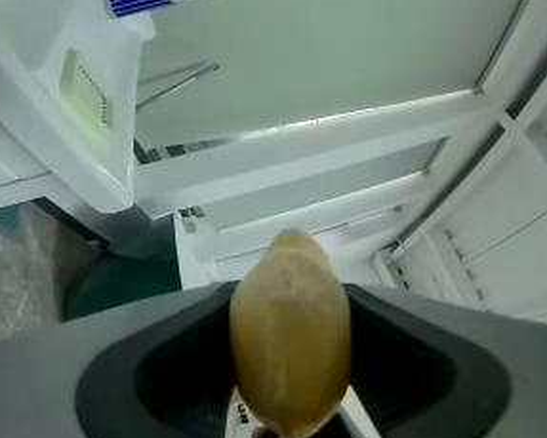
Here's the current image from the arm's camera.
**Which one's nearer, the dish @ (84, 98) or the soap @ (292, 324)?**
soap

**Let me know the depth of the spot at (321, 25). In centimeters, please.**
88.0

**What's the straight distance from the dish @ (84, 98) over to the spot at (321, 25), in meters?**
0.886

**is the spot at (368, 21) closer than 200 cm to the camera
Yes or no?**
yes

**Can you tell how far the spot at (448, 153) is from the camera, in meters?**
1.901

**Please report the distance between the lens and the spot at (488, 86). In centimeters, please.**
137.4

